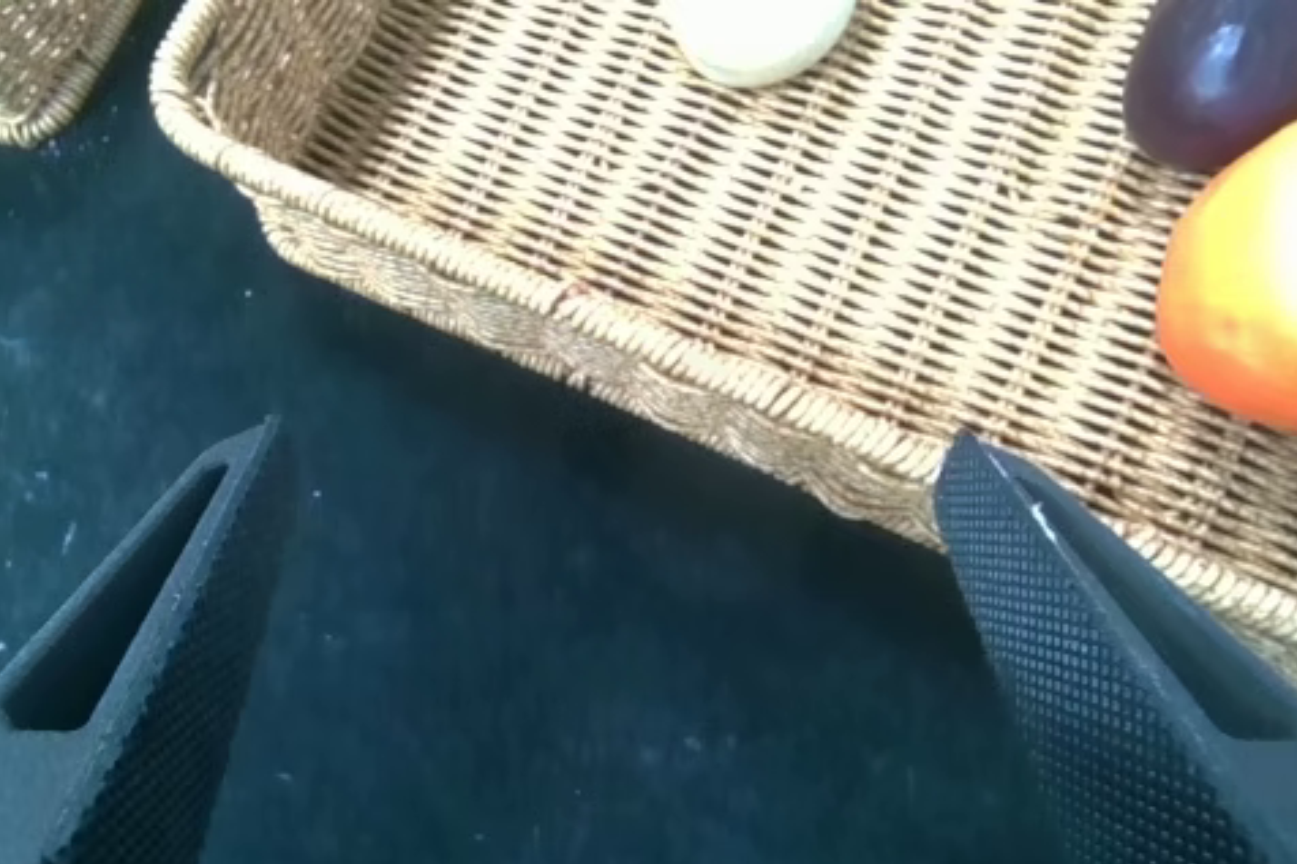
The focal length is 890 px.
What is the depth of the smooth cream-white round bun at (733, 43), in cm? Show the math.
Real size ≈ 4.5 cm
Opposite edges: (679, 43), (832, 43)
Apparent size = 832 - 679 = 153 px
Distance = focal length × real size / apparent size = 890 × 4.5 / 153 = 26.2 cm
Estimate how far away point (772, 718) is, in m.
0.242
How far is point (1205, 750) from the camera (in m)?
0.072
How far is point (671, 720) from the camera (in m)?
0.246
